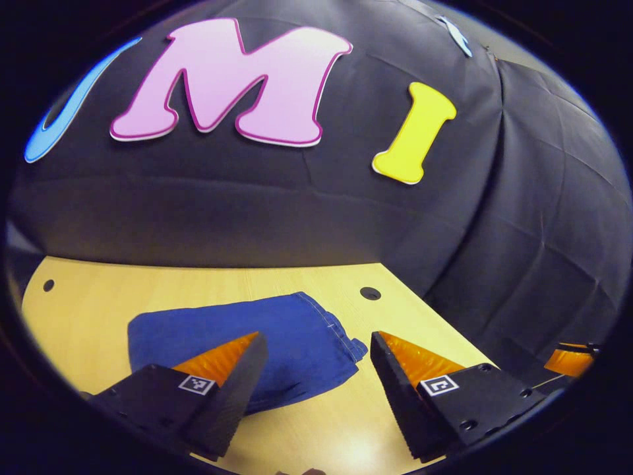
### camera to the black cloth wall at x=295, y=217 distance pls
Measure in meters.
About 0.382 meters

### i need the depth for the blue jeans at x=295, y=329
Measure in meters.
About 0.321 meters

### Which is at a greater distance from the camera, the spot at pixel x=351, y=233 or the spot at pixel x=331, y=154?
The spot at pixel x=351, y=233

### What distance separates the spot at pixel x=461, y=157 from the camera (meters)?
About 0.366 meters

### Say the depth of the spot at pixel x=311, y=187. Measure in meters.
About 0.345 meters

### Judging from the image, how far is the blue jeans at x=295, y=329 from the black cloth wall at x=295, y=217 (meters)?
About 0.225 meters

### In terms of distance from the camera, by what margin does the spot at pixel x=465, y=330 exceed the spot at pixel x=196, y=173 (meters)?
About 0.292 meters

